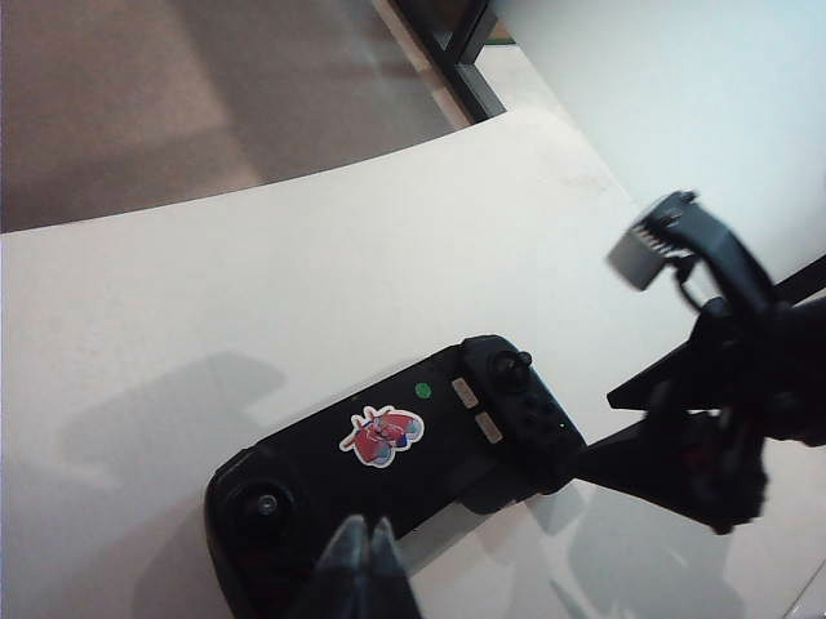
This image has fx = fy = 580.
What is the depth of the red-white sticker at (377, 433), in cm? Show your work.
Real size ≈ 3.7 cm
Endpoints: (351, 421), (409, 448)
Apparent size = √((409 - 351)² + (448 - 421)²) = 64 px
Distance from the camera = focal length × real size / apparent size = 580 × 3.7 / 64 = 33.5 cm
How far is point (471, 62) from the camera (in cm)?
165.2
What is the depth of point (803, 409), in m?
0.24
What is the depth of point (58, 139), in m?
1.16
